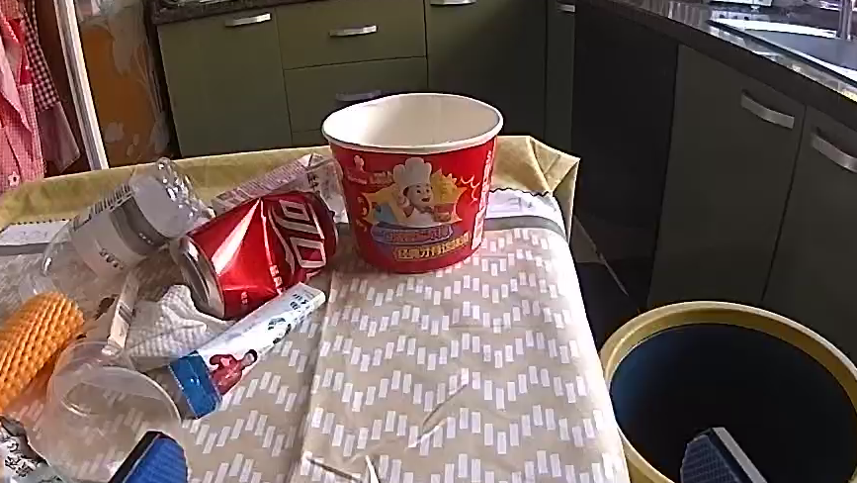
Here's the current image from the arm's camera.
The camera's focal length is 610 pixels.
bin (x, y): <738, 403>
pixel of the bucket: <414, 180>
